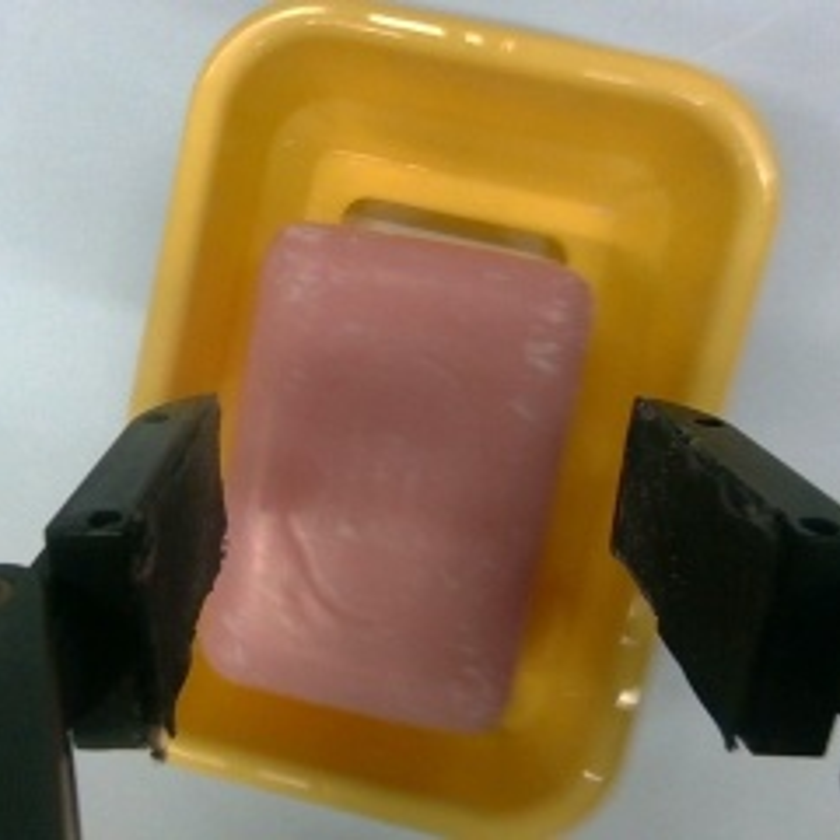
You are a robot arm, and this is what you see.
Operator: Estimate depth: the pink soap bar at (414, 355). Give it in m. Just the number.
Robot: 0.115
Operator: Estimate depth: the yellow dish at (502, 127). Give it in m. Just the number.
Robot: 0.130
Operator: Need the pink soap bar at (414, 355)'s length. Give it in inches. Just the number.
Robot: 3.0
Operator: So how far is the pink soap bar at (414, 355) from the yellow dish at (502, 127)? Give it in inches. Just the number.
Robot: 1.8
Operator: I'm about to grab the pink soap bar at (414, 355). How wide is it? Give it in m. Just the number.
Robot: 0.050
